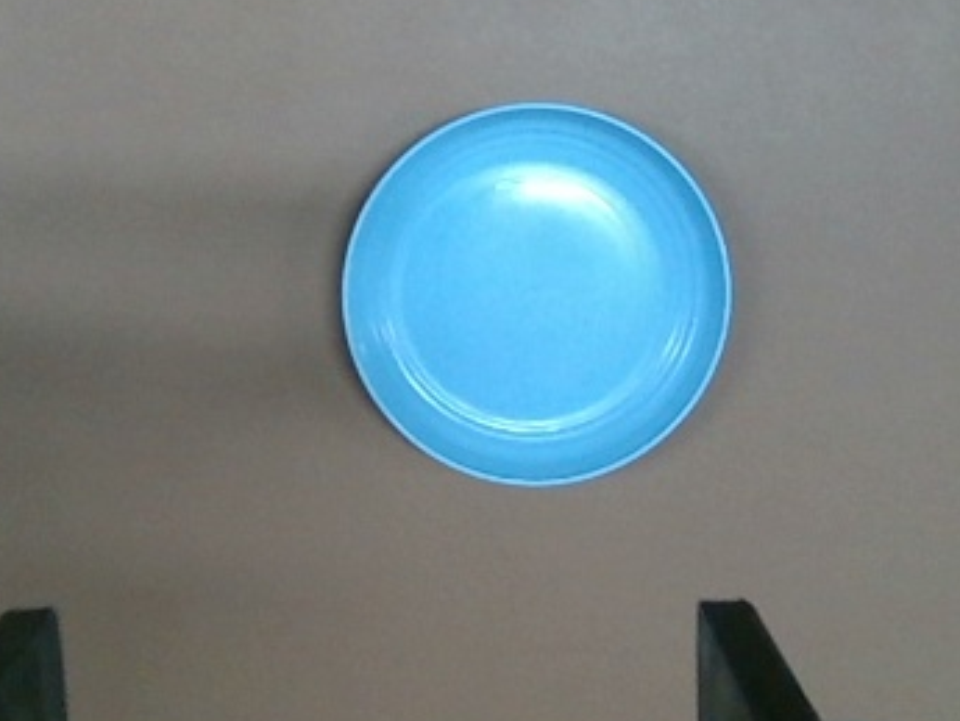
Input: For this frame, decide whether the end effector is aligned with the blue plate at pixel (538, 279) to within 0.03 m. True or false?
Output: False
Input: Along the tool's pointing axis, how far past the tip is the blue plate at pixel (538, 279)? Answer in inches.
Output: 15.9
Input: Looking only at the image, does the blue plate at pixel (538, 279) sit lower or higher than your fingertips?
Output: Higher
